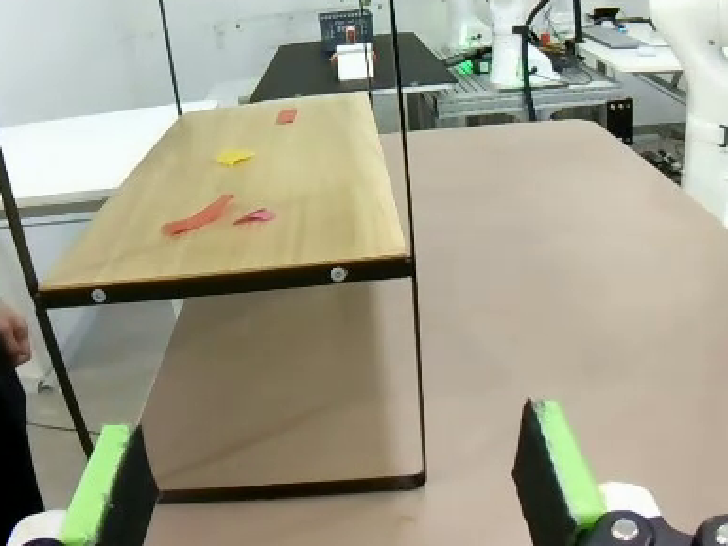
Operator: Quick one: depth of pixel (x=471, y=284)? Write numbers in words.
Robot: Sixty-four centimetres.
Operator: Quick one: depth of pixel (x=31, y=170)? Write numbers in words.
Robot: One hundred fifteen centimetres.
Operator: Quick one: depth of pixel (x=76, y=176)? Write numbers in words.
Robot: One hundred eight centimetres.
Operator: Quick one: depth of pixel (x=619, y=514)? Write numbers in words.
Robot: Ten centimetres.
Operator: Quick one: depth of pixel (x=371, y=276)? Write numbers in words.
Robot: Thirty-five centimetres.
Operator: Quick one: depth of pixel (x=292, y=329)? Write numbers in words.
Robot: Sixty centimetres.
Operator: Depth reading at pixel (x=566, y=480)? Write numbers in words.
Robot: Twelve centimetres.
